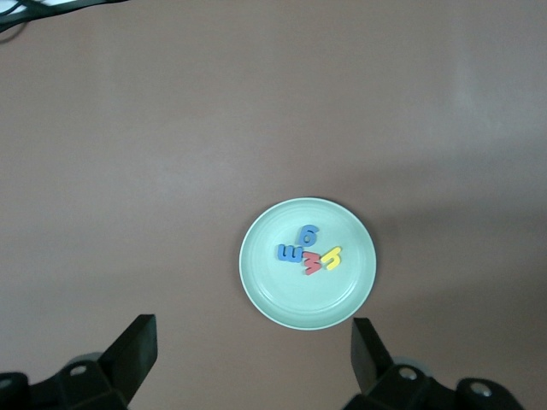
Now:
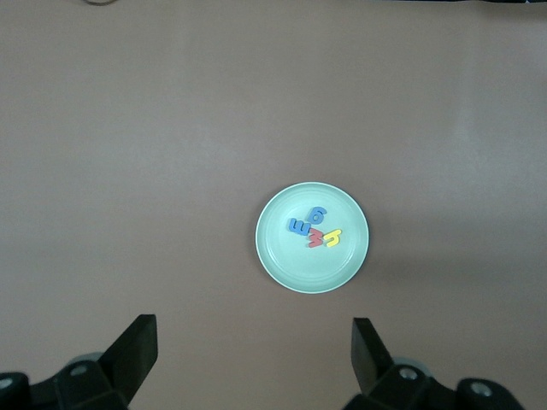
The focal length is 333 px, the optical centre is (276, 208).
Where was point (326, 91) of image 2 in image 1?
[288, 85]
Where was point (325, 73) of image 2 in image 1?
[281, 64]
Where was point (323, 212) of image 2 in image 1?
[314, 230]
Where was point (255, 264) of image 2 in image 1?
[248, 305]
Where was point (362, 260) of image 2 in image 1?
[373, 277]
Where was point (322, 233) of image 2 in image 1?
[319, 255]
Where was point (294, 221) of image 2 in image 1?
[283, 247]
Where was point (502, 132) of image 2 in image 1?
[516, 87]
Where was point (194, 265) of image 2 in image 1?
[180, 319]
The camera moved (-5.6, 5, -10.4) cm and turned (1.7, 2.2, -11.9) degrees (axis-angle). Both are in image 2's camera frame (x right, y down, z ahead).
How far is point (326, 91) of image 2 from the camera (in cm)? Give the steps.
Match in image 1: (288, 85)
Lens distortion: small
With the camera's turn undone = (288, 85) rotated by (-1.7, -2.2, 11.9) degrees = (299, 100)
Shift in x = 299 - 326 = -27 px
Pixels from centre = 299 - 276 = 23 px
Depth = (focal length * move right - pixels from centre * move ahead) / shift = (333 * (-5.6) - 23 * (-10.4)) / (-27) = (-1864.8 - (-239.2)) / (-27) = -1625.6 / (-27) = 60.2 cm
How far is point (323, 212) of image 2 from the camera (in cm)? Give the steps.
Match in image 1: (314, 230)
Lens distortion: small
With the camera's turn undone = (314, 230) rotated by (-1.7, -2.2, 11.9) degrees = (295, 246)
Shift in y = 246 - 212 = 34 px
Pixels from centre = 246 - 208 = 38 px
Depth = (focal length * move down - pixels from centre * move ahead) / shift = (333 * 5 - 38 * (-10.4)) / 34 = (1665 - (-395.2)) / 34 = 2060.2 / 34 = 60.6 cm
